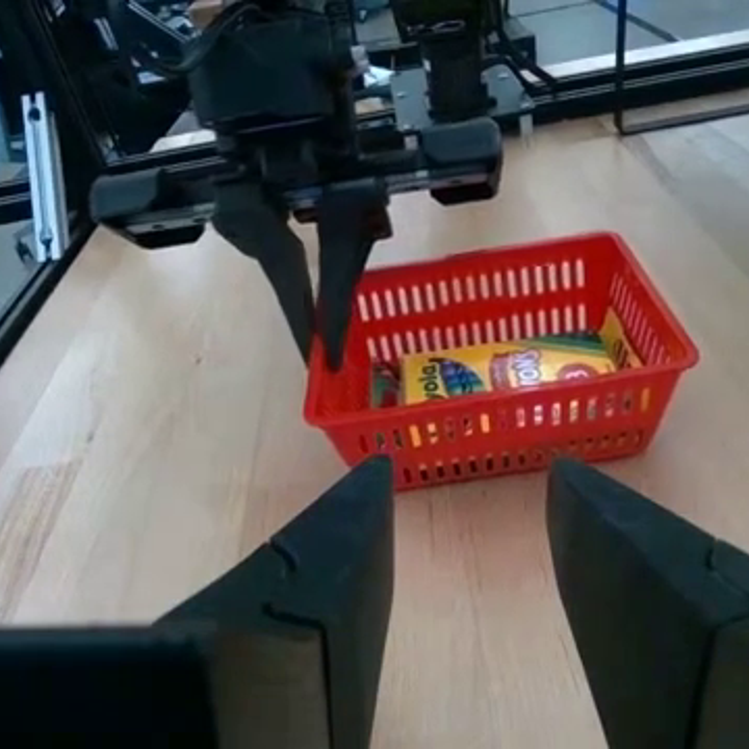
- What does the basket measure across? Measure in cm. Digits only.
= 15.2
- Along the viewing direction, how far away is the basket? Measure in cm. Digits only.
= 34.8
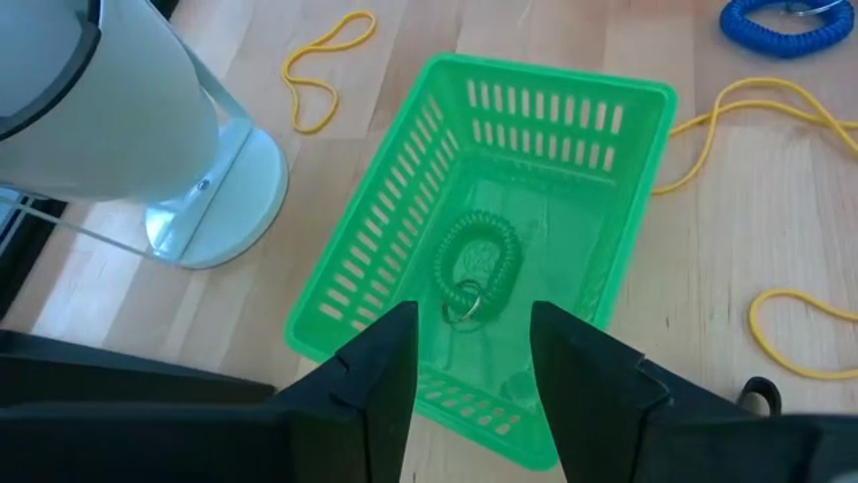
- What does the green coil measure across? Measure in cm. Digits only.
= 4.1
- Along the viewing direction, how far away is the green basket? Measure in cm. Digits only.
= 22.7
